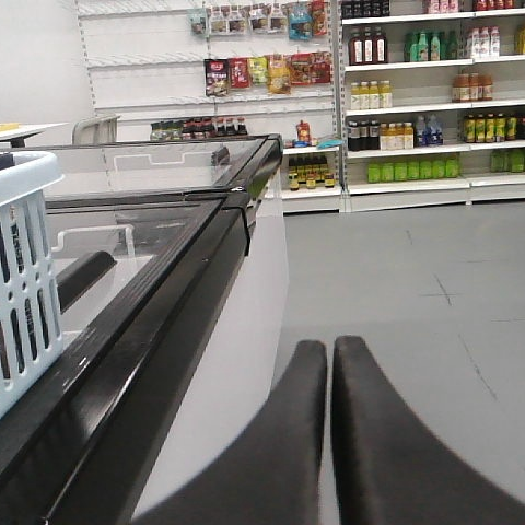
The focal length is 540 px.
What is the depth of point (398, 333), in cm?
218.6
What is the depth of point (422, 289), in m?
2.591
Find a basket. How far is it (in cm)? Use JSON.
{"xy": [20, 275], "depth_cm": 35.2}
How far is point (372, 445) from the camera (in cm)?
7.5
